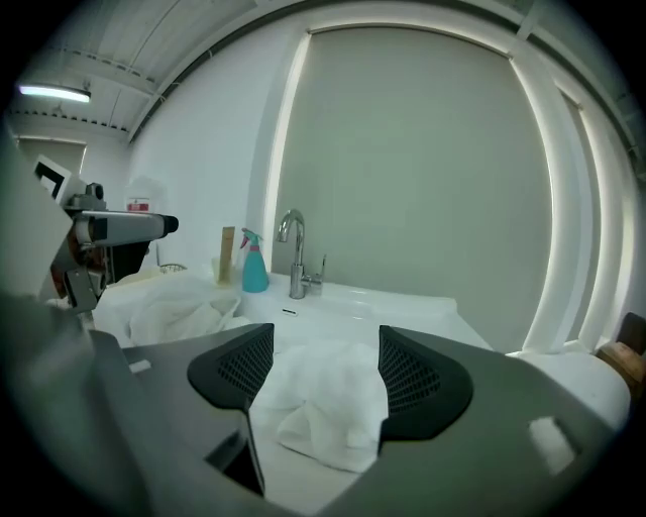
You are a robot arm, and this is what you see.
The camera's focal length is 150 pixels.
The spot at (261, 164) is how far from the camera?
The depth is 56.6 cm.
Can you tell me which is farther away, the spot at (242, 320) or the spot at (343, 209)?
It's the spot at (343, 209).
Could you work out the distance between the spot at (242, 320) and the spot at (261, 164)?
It comes to 59.2 cm.
Estimate depth: the spot at (409, 245).
54.7 cm.
Give the depth of the spot at (213, 210) relative to the camera.
The camera is 60.4 cm from the spot at (213, 210).
